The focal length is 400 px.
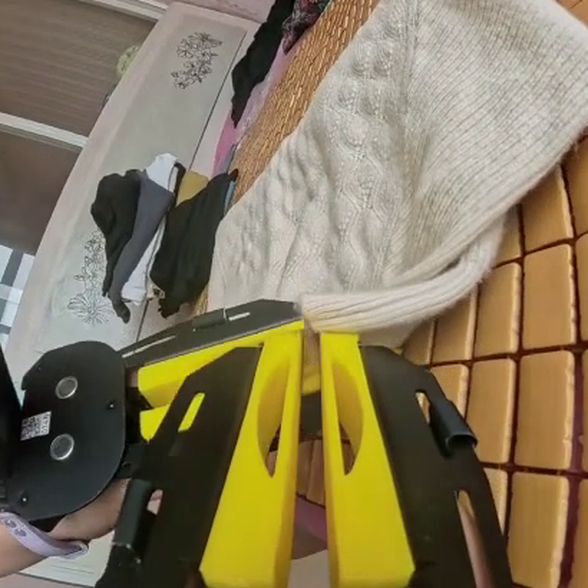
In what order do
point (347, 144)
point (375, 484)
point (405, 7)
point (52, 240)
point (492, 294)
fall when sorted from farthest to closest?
point (52, 240) > point (347, 144) > point (405, 7) > point (492, 294) > point (375, 484)

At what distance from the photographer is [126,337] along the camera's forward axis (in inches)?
49.22

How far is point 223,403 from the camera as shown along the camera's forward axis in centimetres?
8.9

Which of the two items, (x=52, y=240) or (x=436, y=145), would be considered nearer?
(x=436, y=145)

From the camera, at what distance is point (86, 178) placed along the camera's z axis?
1355mm

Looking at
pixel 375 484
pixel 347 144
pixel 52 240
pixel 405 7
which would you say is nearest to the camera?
pixel 375 484

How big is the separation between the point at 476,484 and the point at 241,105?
1.647 meters

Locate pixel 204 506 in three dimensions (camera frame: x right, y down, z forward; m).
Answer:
(-0.017, 0.038, 0.065)

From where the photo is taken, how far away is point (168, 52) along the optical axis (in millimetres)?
1614

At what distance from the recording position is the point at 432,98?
6.59 inches

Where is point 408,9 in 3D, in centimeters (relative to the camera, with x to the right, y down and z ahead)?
(6.1, -15.9, 18.8)

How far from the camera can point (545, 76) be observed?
4.76 inches

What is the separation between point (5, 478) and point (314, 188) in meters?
0.264

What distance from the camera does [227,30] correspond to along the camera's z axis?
173.9 centimetres

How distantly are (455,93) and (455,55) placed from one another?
0.023m

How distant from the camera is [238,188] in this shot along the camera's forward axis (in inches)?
34.50

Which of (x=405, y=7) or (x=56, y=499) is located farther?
(x=405, y=7)

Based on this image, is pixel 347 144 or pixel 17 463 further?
pixel 347 144

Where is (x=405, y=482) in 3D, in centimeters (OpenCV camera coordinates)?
(2.1, 3.5, 6.9)

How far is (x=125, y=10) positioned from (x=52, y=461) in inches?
93.22

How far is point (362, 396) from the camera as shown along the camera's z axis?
90mm

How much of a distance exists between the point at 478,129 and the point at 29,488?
22.4cm

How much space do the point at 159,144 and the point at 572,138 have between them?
1593mm
